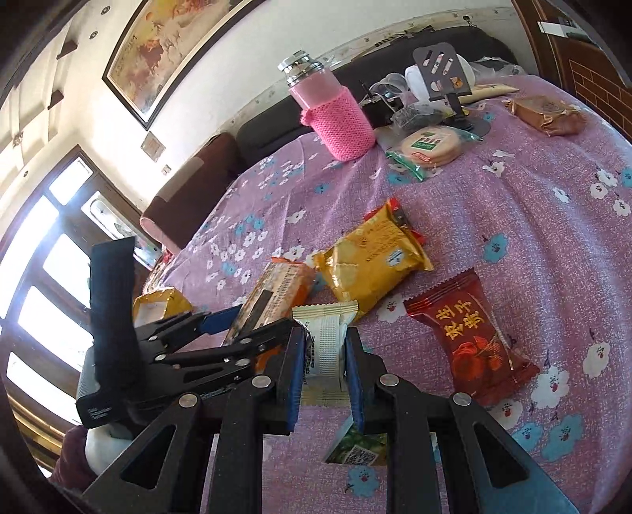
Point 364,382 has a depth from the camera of 3in.
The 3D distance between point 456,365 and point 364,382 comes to 2in.
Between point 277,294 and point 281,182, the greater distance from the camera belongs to point 281,182.
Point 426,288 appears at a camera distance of 6in.
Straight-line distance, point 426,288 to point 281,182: 15in.
